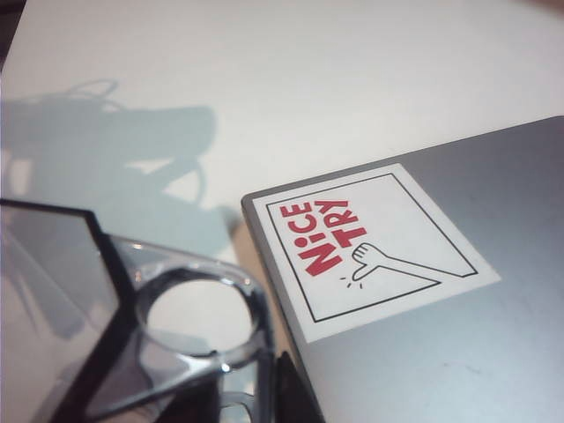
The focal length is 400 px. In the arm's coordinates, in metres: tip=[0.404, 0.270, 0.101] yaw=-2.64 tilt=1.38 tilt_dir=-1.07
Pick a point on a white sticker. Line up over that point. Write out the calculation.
White sticker: at (367, 251)
Where the gripper would land: below the picture
Gap right in the picture ≈ 0.046 m
Gap up in the picture ≈ 0.083 m
Picture right, in the arm's axes = (cos(yaw), sin(yaw)) = (cos(-2.64), sin(-2.64)) = (-0.877, -0.481)
Picture up, in the arm's axes = (-sin(yaw), cos(yaw)) = (0.481, -0.877)
Move = gap right × picture right + gap up × picture up = 0.046 × (-0.877, -0.481) + 0.083 × (0.481, -0.877) = (0.000, -0.095) m
Target = tip + move = (0.404, 0.270) + (0.000, -0.095) = (0.404, 0.175) m
Length of the move = √(0.000² + (-0.095)²) = 0.095 m
Lined up before moving (within 0.02 m)? 0.095 ≥ 0.02, so no
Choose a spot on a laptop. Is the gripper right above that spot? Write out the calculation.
Laptop: at (414, 264)
Where the gripper would land: below the picture
Gap right in the picture ≈ 0.066 m
Gap up in the picture ≈ 0.075 m
Picture right, in the arm's axes = (cos(yaw), sin(yaw)) = (cos(-2.64), sin(-2.64)) = (-0.877, -0.481)
Picture up, in the arm's axes = (-sin(yaw), cos(yaw)) = (0.481, -0.877)
Move = gap right × picture right + gap up × picture up = 0.066 × (-0.877, -0.481) + 0.075 × (0.481, -0.877) = (-0.022, -0.098) m
Target = tip + move = (0.404, 0.270) + (-0.022, -0.098) = (0.382, 0.172) m
Length of the move = √((-0.022)² + (-0.098)²) = 0.100 m
Lined up (within 0.02 m)? 0.100 ≥ 0.02, so no
